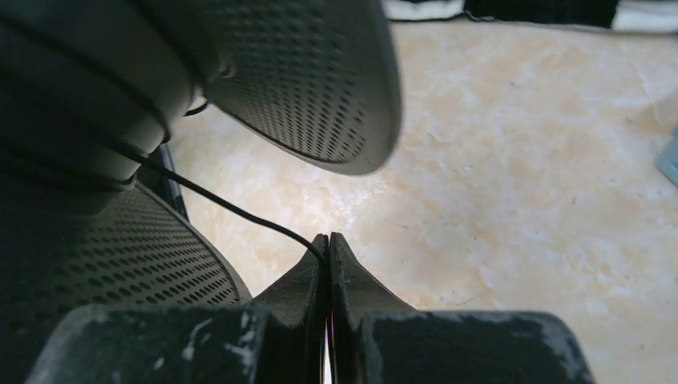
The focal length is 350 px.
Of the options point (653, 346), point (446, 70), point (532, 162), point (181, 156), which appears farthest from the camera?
point (181, 156)

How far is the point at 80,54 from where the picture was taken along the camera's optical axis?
85 millimetres

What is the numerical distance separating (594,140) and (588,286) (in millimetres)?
124

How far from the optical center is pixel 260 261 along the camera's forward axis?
1.278ft

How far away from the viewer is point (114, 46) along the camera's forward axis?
8.9cm

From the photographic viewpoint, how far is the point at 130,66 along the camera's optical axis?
0.304ft

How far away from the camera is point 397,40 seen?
414 millimetres

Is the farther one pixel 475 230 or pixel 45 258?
pixel 475 230

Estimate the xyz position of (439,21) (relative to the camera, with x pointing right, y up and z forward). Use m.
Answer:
(0.116, 0.201, 0.399)

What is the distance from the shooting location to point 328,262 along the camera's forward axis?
4.31 inches

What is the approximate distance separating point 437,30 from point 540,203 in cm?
22.8

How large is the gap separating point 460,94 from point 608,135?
13.4 cm

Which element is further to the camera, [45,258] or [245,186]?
[245,186]

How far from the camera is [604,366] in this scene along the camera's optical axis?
0.245m

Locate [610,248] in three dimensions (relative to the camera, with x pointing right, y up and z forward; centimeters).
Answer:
(21.1, -4.2, 26.6)

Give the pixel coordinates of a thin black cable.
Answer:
(228, 206)

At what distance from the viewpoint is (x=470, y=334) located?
3.2 cm
